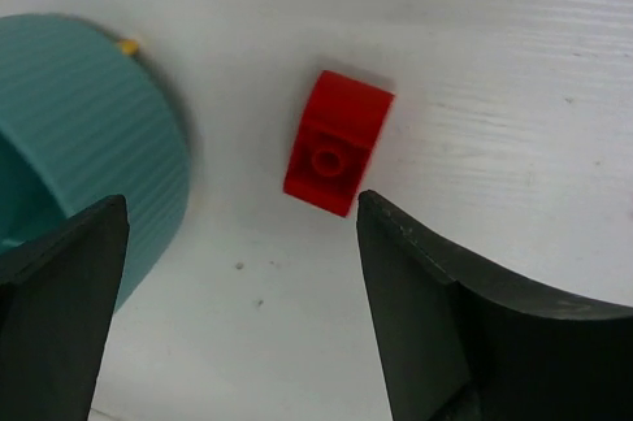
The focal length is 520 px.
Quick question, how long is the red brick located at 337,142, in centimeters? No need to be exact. 6 centimeters.
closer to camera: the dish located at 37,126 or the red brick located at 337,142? The dish is nearer the lens.
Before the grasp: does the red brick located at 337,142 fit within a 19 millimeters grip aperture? No
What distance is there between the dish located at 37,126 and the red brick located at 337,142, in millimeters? 113 millimeters
